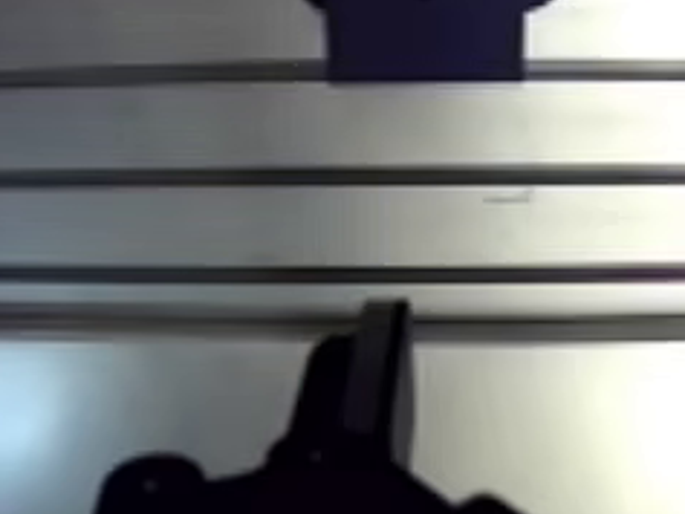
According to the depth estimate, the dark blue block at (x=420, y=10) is 0.404 metres from the camera.
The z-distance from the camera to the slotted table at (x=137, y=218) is 0.529 metres.
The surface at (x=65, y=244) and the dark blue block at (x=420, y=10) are 0.230 metres apart.
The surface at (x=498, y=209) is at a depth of 0.509 metres.
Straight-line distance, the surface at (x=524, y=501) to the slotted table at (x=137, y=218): 0.245 metres.
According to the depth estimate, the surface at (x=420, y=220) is 0.515 metres from the camera.
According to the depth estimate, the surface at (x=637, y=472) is 0.554 metres from the camera.
